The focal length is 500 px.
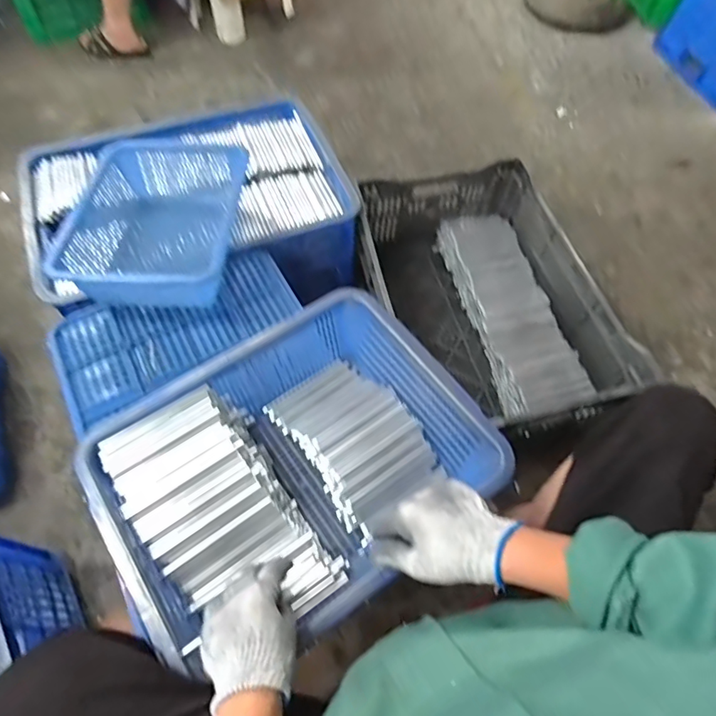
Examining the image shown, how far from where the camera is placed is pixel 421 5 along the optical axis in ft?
6.388

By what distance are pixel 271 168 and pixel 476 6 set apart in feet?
4.981

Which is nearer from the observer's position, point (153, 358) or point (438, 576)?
point (438, 576)

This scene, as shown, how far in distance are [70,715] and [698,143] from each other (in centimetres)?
198.4

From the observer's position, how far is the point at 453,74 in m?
1.792

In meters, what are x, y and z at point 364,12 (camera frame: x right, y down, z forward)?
(0.027, -1.422, 2.046)

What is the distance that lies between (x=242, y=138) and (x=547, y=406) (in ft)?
2.875

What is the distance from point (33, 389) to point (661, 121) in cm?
199.8

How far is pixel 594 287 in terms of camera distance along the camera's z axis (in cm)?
94.6

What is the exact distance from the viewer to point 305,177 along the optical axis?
1.078 m

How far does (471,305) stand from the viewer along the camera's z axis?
1.142 meters

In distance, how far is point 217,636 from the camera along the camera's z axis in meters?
0.453

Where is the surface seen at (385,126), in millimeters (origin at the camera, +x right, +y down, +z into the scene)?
(88, -733, 1571)

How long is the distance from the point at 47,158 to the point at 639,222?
147.1 centimetres

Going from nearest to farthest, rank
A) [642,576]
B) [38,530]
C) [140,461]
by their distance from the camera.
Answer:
[642,576], [140,461], [38,530]

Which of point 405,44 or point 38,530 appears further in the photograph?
point 405,44

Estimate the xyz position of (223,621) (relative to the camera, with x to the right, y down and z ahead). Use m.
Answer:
(-0.124, 0.242, 0.457)

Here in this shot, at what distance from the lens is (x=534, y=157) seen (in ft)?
4.980

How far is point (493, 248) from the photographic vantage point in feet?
3.815

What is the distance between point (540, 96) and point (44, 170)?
1525 mm

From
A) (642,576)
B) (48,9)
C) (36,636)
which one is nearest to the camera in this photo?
(642,576)

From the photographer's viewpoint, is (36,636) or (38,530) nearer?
(36,636)

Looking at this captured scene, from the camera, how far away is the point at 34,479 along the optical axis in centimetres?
96.7
